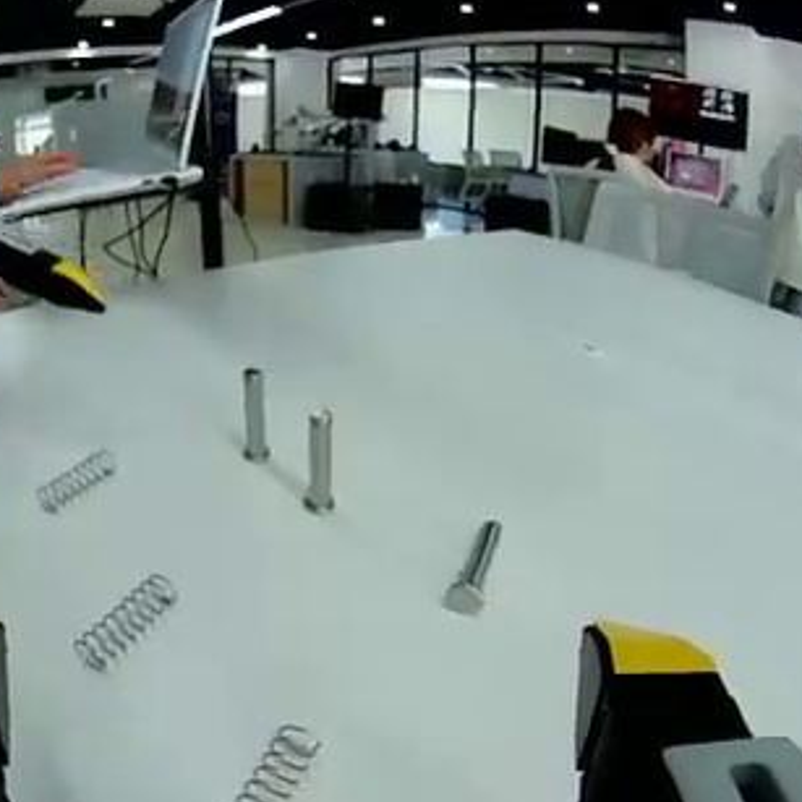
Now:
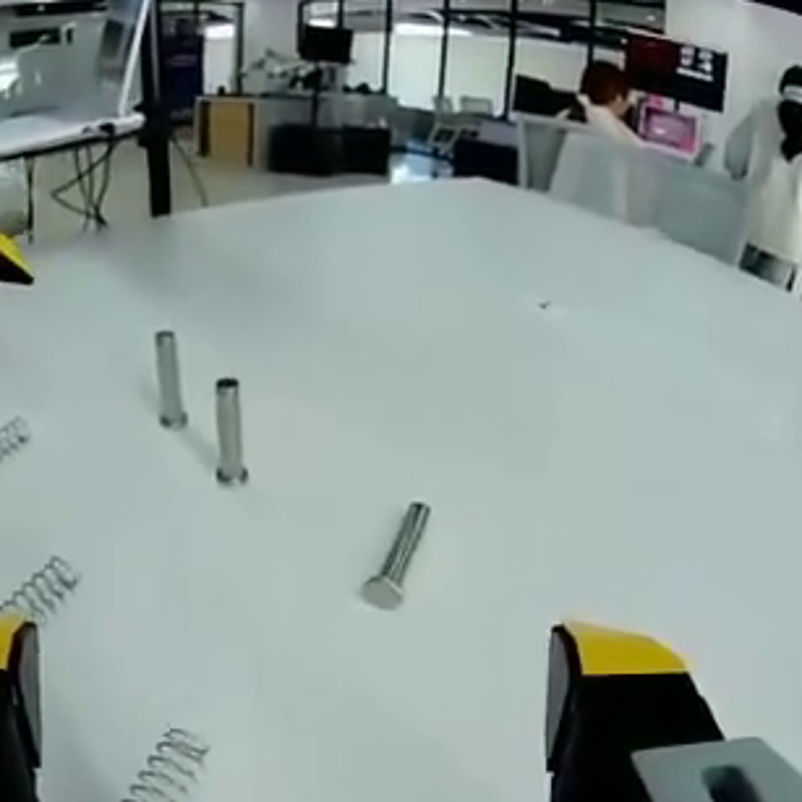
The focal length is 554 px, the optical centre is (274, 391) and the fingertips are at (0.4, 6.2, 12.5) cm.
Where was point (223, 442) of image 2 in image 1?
[313, 473]
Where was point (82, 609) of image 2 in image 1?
[180, 624]
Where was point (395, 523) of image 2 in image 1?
[470, 539]
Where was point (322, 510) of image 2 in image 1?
[403, 532]
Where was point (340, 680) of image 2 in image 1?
[434, 679]
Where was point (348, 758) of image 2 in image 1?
[448, 748]
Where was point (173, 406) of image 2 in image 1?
[257, 440]
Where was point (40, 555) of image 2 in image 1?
[138, 574]
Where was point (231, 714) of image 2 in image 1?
[340, 713]
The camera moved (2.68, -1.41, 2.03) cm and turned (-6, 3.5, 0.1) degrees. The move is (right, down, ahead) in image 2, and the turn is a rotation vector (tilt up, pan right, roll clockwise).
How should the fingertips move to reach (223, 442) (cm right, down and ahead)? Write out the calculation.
Same point in image 1: (313, 473)
Lens distortion: small
Without the rotation = (313, 473) rotated by (6, -3.5, -0.1) degrees = (279, 414)
Parallax in x = 279 − 223 = 56 px
Pixels from centre = 279 − 274 = 5 px
Depth = (focal length × move right − pixels from centre × move ahead) ÷ parallax = (554 × 2.68 − 5 × 2.03) ÷ 56 = (1484.72 − 10.15) ÷ 56 = 1474.57 ÷ 56 = 26.3 cm
Right of the camera = (x − centre x) × depth ÷ focal length = (223 − 274) × 26.3 ÷ 554 = -2.4 cm
Down from the camera = (y − centre y) × depth ÷ focal length = (442 − 391) × 26.3 ÷ 554 = 2.4 cm
Offset = (right, down, depth) − fingertips = (-2.4, 2.4, 26.3) − (0.4, 6.2, 12.5) = (-2.8, -3.8, 13.8) cm
Is that point where the fingertips would close? no
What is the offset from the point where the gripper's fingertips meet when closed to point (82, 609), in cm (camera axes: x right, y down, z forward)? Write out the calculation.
Same point in image 1: (180, 624)
Lens distortion: too large to triangulate
Depth by eye ≈ 20.5 cm
Right of the camera ≈ -7.9 cm
Down from the camera ≈ 9.0 cm
Offset = (right, down, depth) − fingertips = (-7.9, 9.0, 20.5) − (0.4, 6.2, 12.5) = (-8.3, 2.8, 8.0) cm
Is that point where the fingertips would close? no
